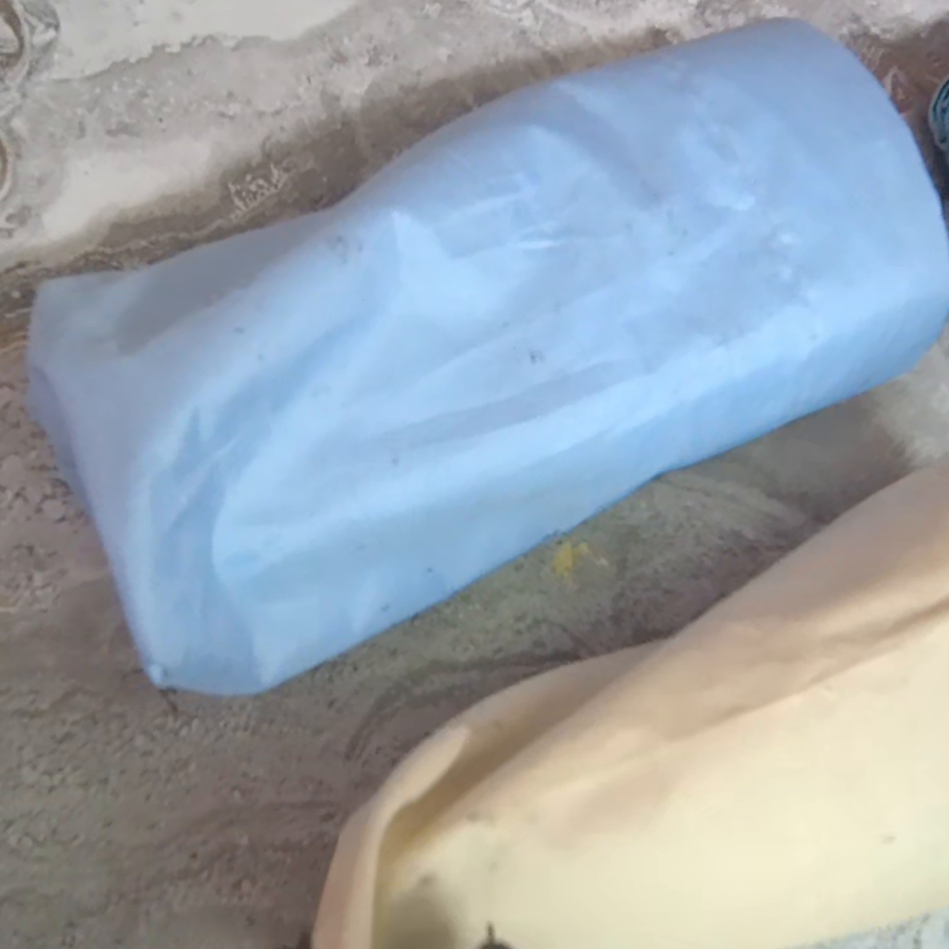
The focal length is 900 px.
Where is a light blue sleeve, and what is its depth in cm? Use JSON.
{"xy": [648, 256], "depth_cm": 14.3}
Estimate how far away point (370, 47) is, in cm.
18.7
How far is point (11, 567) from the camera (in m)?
0.149
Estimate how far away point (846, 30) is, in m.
0.223
